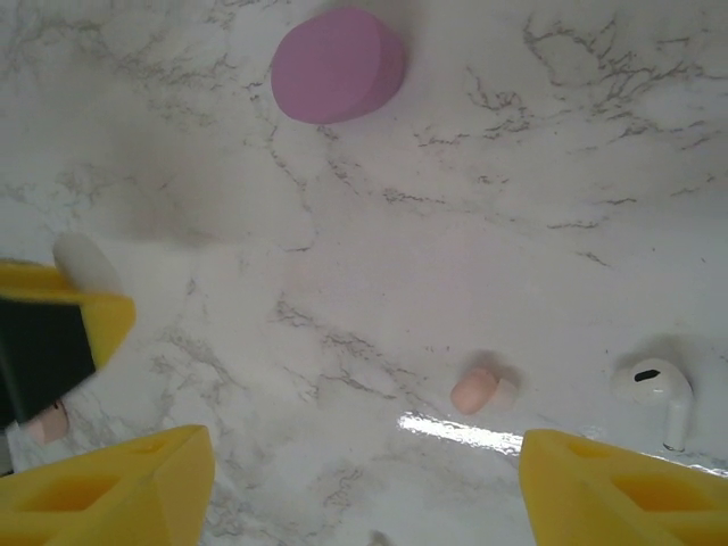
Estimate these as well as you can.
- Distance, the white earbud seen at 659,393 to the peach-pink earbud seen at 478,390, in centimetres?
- Roughly 6.2 centimetres in a straight line.
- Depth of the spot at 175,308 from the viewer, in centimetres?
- I'd say 31.9 centimetres.
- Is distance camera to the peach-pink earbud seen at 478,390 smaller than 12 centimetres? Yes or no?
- No.
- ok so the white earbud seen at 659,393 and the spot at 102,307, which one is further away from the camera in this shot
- That's the spot at 102,307.
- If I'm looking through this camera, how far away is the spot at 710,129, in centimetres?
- It's 13.7 centimetres away.
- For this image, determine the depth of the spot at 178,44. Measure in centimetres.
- Its depth is about 27.4 centimetres.
